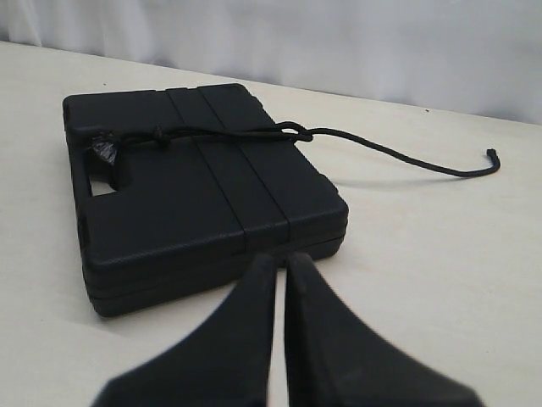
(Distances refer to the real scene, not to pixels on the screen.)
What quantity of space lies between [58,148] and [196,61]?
31.3 centimetres

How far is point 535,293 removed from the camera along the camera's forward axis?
36.9 centimetres

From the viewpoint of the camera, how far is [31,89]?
61.2 centimetres

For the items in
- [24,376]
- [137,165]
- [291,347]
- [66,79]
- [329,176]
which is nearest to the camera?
[291,347]

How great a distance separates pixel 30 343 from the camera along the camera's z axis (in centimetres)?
28.8

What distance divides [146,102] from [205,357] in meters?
0.441

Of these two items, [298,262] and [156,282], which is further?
[156,282]

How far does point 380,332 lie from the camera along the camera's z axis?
321mm

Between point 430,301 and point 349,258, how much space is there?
0.076 meters

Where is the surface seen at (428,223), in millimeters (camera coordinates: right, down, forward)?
(165, 38, 437)

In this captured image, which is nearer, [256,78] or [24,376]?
[24,376]

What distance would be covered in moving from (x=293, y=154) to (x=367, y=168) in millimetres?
141

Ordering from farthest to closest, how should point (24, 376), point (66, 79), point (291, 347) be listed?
point (66, 79) → point (24, 376) → point (291, 347)

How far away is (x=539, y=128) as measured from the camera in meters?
0.660

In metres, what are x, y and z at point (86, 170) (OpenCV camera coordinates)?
(-0.177, -0.016, 0.405)

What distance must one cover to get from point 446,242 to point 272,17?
436 millimetres

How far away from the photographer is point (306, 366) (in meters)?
0.068

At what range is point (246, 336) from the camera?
7.3cm

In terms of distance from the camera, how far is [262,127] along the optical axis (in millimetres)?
444

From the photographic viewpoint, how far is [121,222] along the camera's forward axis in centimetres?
31.0

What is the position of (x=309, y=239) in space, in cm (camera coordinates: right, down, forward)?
(3.3, 4.4, 34.9)

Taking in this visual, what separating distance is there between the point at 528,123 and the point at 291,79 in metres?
0.388
